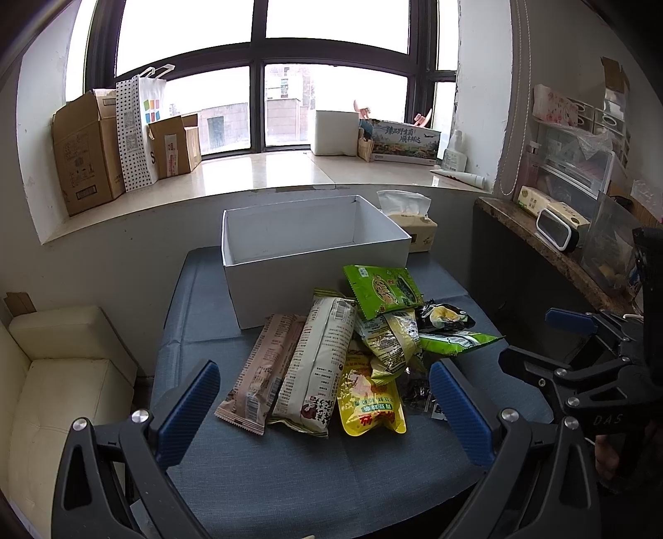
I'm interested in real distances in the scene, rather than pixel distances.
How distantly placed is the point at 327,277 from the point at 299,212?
0.203 metres

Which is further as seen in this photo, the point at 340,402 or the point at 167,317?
the point at 167,317

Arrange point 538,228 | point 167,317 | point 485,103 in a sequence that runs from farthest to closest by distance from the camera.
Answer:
point 485,103
point 538,228
point 167,317

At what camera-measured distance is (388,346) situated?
30.1 cm

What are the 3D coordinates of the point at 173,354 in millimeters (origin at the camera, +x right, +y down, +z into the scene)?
(-236, 103, 330)

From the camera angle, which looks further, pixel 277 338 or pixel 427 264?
pixel 427 264

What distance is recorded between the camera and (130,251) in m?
0.512

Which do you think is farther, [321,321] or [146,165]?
[146,165]

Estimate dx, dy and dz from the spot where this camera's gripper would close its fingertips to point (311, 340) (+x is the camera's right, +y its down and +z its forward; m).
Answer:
(-0.018, 0.028, 0.166)

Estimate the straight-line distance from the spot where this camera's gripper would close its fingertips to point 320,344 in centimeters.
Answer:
16.4

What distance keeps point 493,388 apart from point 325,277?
1.016ft

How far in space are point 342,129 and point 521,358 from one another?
0.921m

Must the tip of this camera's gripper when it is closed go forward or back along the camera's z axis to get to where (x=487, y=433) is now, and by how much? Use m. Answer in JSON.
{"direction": "back", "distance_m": 0.070}

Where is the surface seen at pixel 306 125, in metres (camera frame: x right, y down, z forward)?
(-0.091, -0.704, 0.946)

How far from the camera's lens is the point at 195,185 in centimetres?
57.9

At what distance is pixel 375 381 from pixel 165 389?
285 millimetres

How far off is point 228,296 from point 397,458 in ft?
1.236

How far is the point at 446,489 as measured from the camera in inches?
7.77

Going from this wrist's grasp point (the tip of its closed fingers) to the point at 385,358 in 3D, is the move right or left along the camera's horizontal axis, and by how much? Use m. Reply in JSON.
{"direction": "right", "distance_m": 0.070}

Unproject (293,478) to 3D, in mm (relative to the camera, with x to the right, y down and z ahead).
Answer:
(-37, 207, 218)

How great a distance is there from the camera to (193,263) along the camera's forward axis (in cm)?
52.2

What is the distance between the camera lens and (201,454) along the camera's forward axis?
22.4cm

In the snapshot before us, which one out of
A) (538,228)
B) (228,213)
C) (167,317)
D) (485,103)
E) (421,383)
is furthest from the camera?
(485,103)

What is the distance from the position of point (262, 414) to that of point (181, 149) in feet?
2.716

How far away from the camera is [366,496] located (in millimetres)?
201

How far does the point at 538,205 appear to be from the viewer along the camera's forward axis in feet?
1.839

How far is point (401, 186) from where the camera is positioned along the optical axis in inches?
24.04
